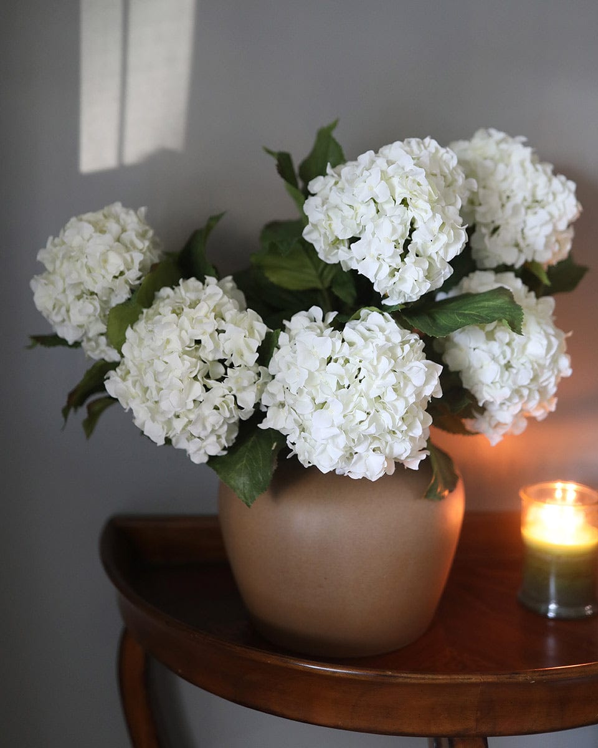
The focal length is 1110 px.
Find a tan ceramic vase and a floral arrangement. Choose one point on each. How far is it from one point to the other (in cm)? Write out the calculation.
Tan ceramic vase: pixel (342, 557), depth ≈ 104.3 cm
Floral arrangement: pixel (330, 313), depth ≈ 99.5 cm
Difference across the image ≈ 22.6 cm
Depth difference = 104.3 − 99.5 = 4.8 cm
Distance = √(difference across the image² + depth difference²) = √(22.6² + 4.8²) = 23.1 cm
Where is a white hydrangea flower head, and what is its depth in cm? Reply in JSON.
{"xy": [192, 366], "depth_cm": 96.8}
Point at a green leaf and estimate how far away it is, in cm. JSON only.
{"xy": [466, 311], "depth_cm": 100.4}
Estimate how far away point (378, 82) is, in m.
1.282
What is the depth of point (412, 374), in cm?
94.0
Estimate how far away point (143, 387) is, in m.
0.991
